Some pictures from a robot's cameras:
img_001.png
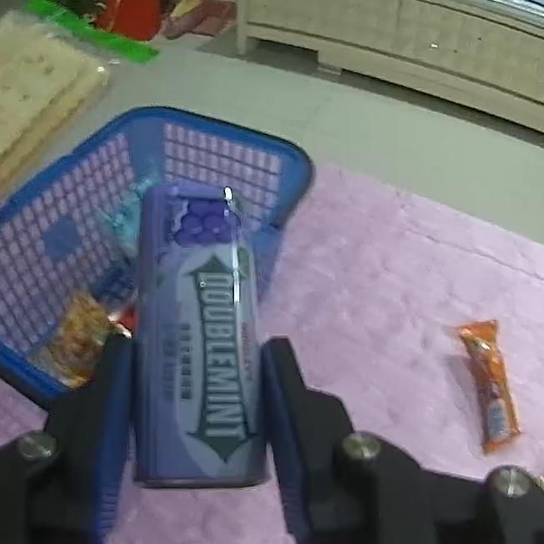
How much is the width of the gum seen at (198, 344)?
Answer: 2.8 centimeters
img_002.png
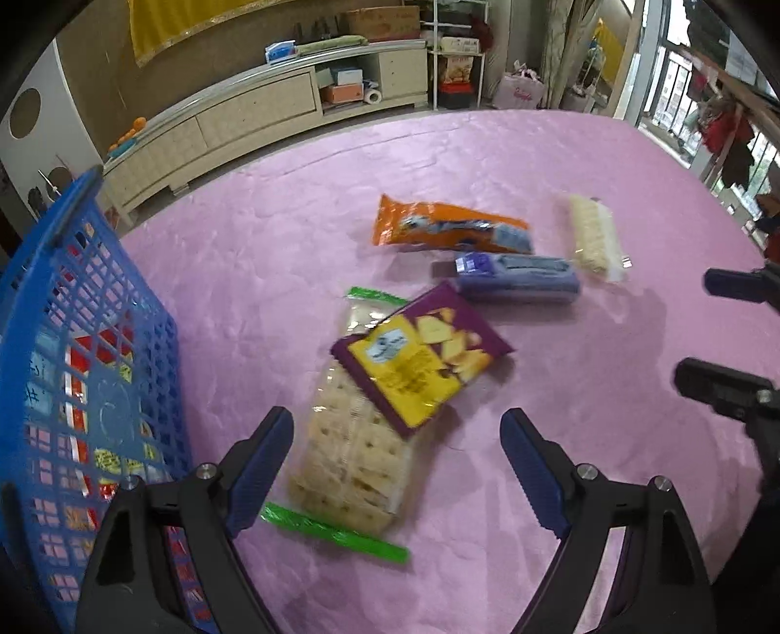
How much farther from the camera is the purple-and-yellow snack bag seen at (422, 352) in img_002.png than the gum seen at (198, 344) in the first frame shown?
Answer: 2.7 centimeters
